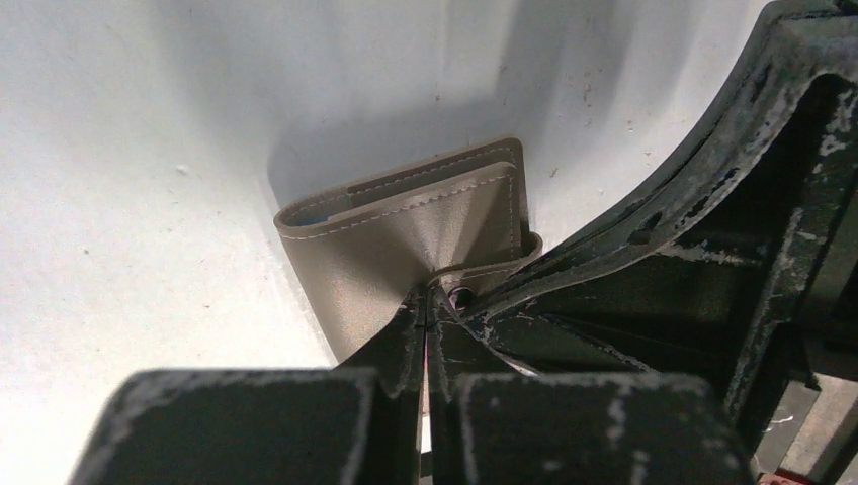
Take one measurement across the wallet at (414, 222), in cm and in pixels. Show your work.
Physical size: about 4.4 cm
Edge pixels: (391, 171), (446, 290)
Apparent size = sqrt((446 - 391)^2 + (290 - 171)^2) = 131 px
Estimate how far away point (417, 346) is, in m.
0.094
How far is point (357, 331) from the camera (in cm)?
15.0
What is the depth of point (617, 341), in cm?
11.6
